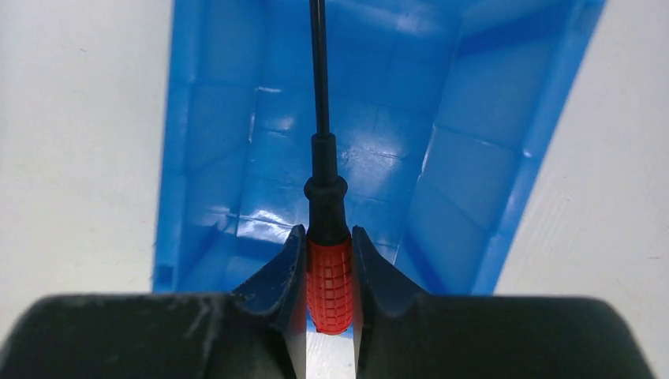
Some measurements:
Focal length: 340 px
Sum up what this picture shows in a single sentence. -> A gripper holds a slender red and black object over an open blue bin on a light surface.
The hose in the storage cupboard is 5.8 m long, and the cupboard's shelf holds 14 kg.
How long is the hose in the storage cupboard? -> 5.8 m
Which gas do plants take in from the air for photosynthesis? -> Carbon dioxide
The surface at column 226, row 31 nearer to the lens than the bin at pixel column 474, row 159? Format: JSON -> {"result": true}
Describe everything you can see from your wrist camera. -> My dark gripper fingers are closed around a long, thin object with a textured red end and a black upper part. Below it is a blue, open-topped bin with a shiny inside. The bin rests on a pale, plain surface.
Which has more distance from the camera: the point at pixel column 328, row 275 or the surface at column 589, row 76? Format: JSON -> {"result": "surface at column 589, row 76"}
